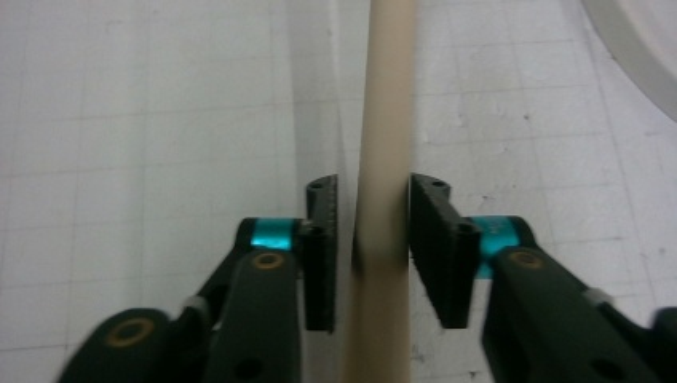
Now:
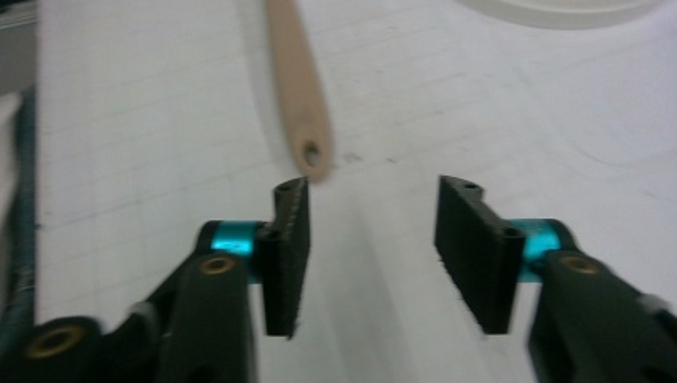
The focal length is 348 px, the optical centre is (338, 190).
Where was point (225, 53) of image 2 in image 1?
[250, 99]
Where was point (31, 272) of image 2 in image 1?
out of view
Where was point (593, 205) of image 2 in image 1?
out of view
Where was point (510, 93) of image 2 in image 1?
out of view
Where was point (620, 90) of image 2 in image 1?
out of view
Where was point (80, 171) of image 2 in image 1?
out of view
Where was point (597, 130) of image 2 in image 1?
out of view
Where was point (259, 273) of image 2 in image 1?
on the gripper
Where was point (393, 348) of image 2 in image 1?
out of view
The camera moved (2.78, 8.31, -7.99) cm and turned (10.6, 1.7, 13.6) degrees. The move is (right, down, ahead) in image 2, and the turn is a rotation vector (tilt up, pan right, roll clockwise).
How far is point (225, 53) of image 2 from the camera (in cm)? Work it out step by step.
Same point in image 1: (250, 99)
Lens distortion: small
With the camera's turn undone = (250, 99) rotated by (-10.6, -1.7, -13.6) degrees = (230, 188)
Disparity in y = 188 - 53 = 135 px
Pixels from centre = 188 - 190 = -2 px
Depth = (focal length · move down - pixels from centre · move ahead) / disparity = (348 · 8.31 - (-2) · (-7.99)) / 135 = (2891.88 - 15.98) / 135 = 2875.9 / 135 = 21.3 cm
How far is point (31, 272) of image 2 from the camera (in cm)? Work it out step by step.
Same point in image 1: out of view, so can't triangulate
Depth by eye ≈ 16.4 cm
